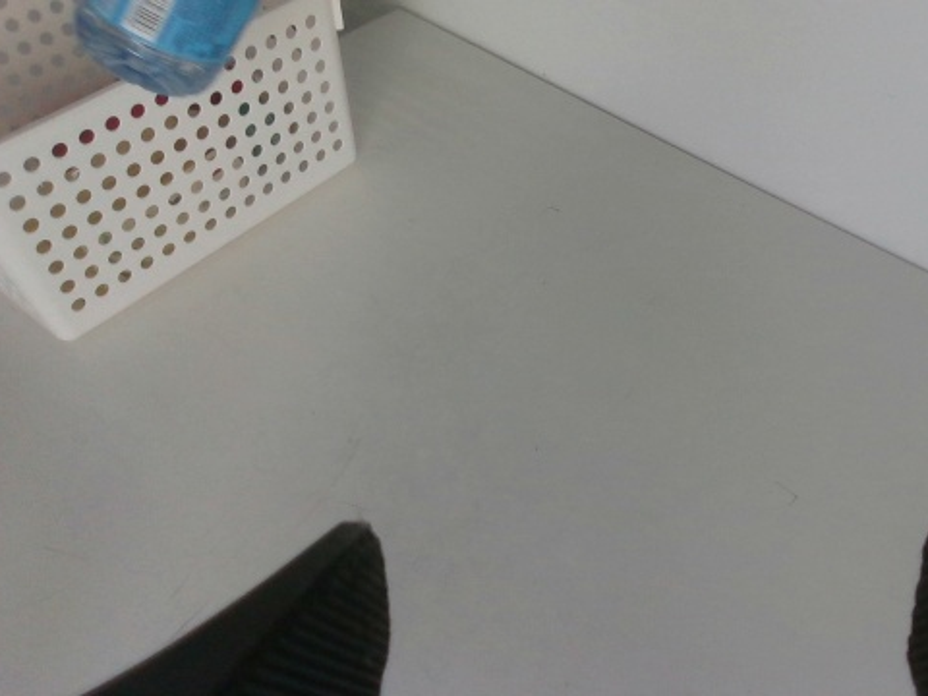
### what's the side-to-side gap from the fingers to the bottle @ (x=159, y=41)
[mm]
Relative to the jaws, the side-to-side position of the bottle @ (x=159, y=41) is 205 mm to the left.

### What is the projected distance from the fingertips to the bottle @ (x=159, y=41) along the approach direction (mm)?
In the gripper's forward direction, the gap from the tips to the bottle @ (x=159, y=41) measures 306 mm.

